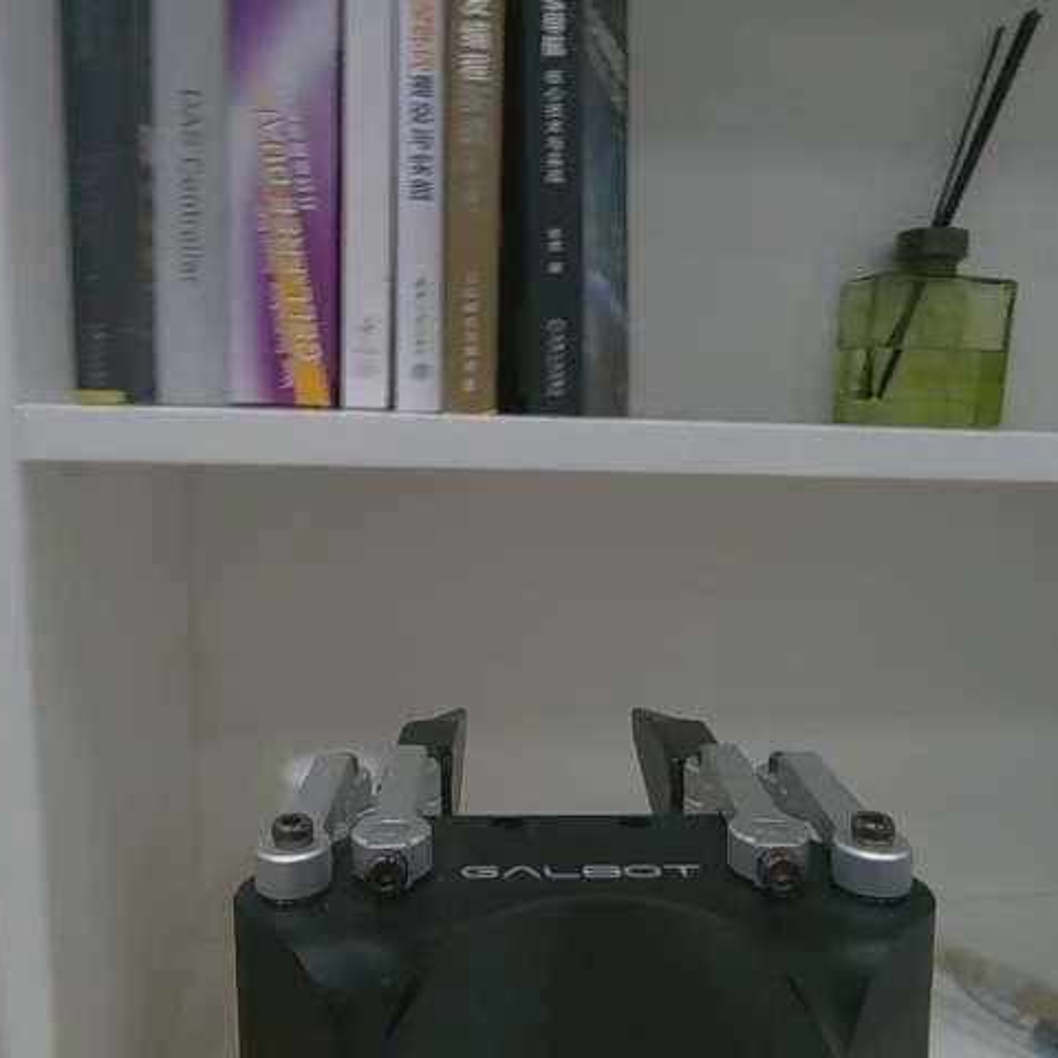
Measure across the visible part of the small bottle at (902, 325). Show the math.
Real size ≈ 9.7 cm
Edges: (841, 323), (1011, 330)
Size in the image = sqrt((1011 - 841)^2 + (330 - 323)^2) = 170 px
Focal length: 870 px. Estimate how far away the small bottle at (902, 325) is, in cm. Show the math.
Depth = focal length * real size / size in the image = 870 * 9.7 / 170 = 49.6 cm
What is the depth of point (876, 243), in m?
0.539
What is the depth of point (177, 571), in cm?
47.9
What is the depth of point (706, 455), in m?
0.302
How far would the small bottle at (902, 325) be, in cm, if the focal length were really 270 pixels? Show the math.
Depth = focal length * real size / size in the image = 270 * 9.7 / 170 = 15.4 cm
